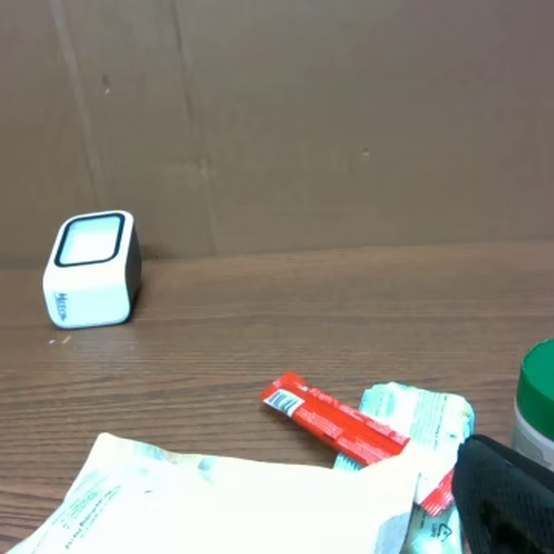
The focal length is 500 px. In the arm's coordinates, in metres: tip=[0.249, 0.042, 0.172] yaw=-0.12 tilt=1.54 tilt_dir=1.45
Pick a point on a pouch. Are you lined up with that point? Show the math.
Pouch: at (237, 485)
Spot straight below the gripper: below the picture
Error right in the picture ≈ -0.011 m
Error up in the picture ≈ 0.123 m
Picture right, in the arm's axes = (cos(yaw), sin(yaw)) = (cos(-0.12), sin(-0.12)) = (0.993, -0.120)
Picture up, in the arm's axes = (-sin(yaw), cos(yaw)) = (0.120, 0.993)
Move = error right * picture right + error up * picture up = -0.011 * (0.993, -0.120) + 0.123 * (0.120, 0.993) = (0.004, 0.123) m
New position = tip + move = (0.249, 0.042) + (0.004, 0.123) = (0.253, 0.165) m
Distance to move = sqrt(0.004^2 + 0.123^2) = 0.123 m
Lined up (within 0.02 m)? 0.123 >= 0.02, so no
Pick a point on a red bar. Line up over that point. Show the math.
Red bar: at (334, 419)
Spot straight below the gripper: below the picture
Error right in the picture ≈ 0.052 m
Error up in the picture ≈ 0.177 m
Picture right, in the arm's axes = (cos(yaw), sin(yaw)) = (cos(-0.12), sin(-0.12)) = (0.993, -0.120)
Picture up, in the arm's axes = (-sin(yaw), cos(yaw)) = (0.120, 0.993)
Move = error right * picture right + error up * picture up = 0.052 * (0.993, -0.120) + 0.177 * (0.120, 0.993) = (0.073, 0.170) m
New position = tip + move = (0.249, 0.042) + (0.073, 0.170) = (0.322, 0.212) m
Distance to move = sqrt(0.073^2 + 0.170^2) = 0.185 m
Lined up to begin with (within 0.02 m)? 0.185 >= 0.02, so no
